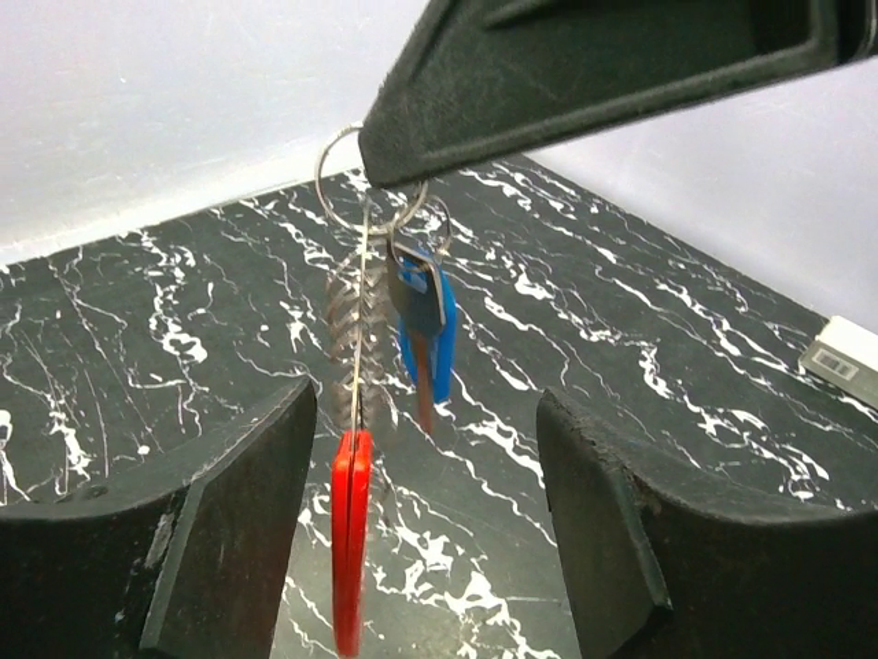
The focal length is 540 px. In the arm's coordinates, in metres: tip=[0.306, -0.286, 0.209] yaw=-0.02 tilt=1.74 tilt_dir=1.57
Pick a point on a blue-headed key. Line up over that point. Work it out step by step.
Blue-headed key: pixel (421, 295)
Where the gripper would land: (422, 401)
Offset right in the picture ≈ -0.005 m
Offset up in the picture ≈ -0.004 m
Picture right, in the arm's axes = (cos(yaw), sin(yaw)) = (cos(-0.02), sin(-0.02)) = (1.000, -0.020)
Picture up, in the arm's axes = (-sin(yaw), cos(yaw)) = (0.020, 1.000)
Move = offset right × picture right + offset up × picture up = -0.005 × (1.000, -0.020) + (-0.004) × (0.020, 1.000) = (-0.005, -0.004) m
Goal = tip + move = (0.306, -0.286) + (-0.005, -0.004) = (0.301, -0.290) m
Length of the move = √((-0.005)² + (-0.004)²) = 0.006 m
Lined up already (within 0.02 m)? 0.006 < 0.02, so yes
